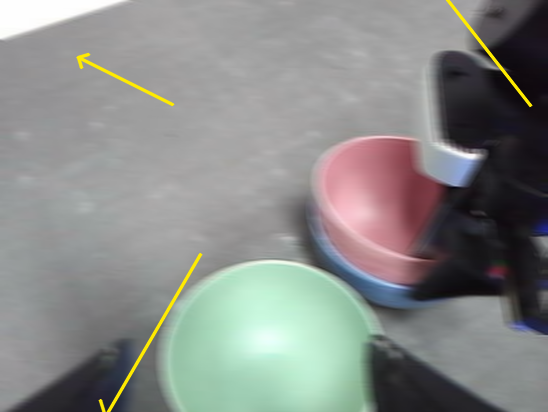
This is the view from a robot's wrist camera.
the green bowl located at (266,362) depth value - 44.4 cm
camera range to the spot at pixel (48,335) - 46.7 cm
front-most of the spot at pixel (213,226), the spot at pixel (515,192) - The spot at pixel (515,192)
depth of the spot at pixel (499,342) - 46.3 cm
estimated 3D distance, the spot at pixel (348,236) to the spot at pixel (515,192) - 12.3 cm
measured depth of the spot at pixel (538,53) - 28.0 cm
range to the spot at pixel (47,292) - 49.4 cm
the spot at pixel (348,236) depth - 41.6 cm
